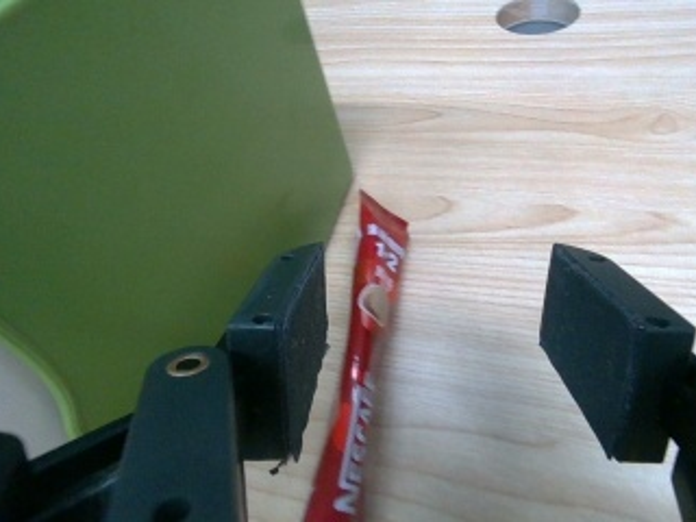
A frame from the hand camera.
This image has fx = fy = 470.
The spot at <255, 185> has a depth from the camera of 5.9in.
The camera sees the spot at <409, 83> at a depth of 10.6in.
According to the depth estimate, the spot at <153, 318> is 4.5in from the camera.
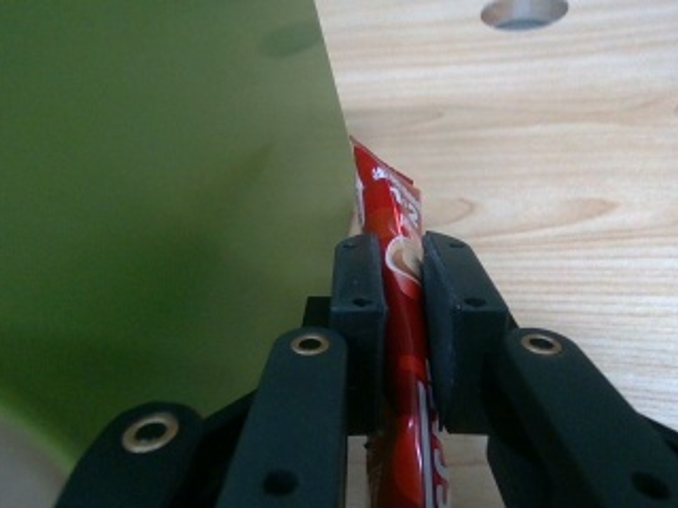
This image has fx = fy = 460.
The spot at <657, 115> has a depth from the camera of 7.5in.
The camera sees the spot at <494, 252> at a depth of 6.6in.
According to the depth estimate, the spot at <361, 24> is 12.1in from the camera.
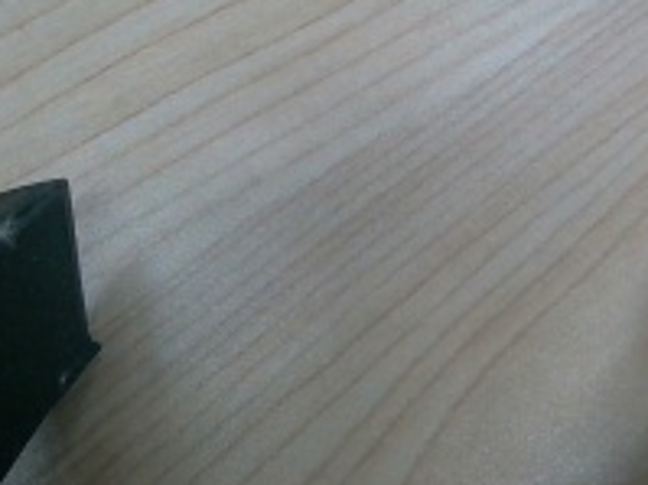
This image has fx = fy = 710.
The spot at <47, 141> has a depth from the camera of 4.4in.
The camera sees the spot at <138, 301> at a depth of 4.1in.
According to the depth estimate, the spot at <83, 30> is 4.7in from the camera.
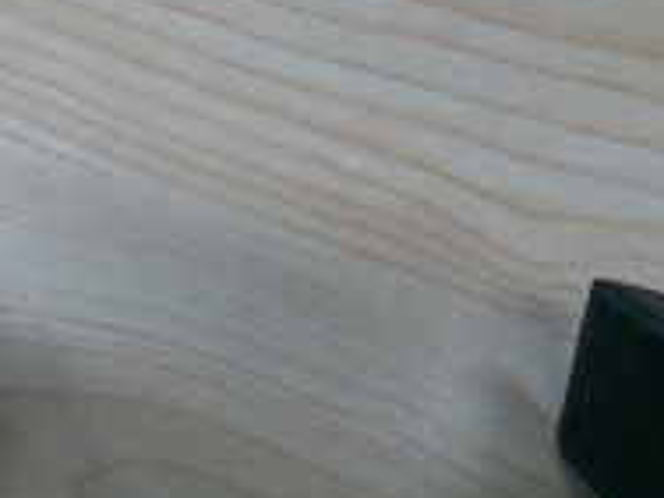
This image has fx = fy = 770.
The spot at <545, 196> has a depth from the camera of 5.1in.
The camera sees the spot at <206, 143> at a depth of 4.9in.
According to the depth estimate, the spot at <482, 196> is 5.0in from the camera.
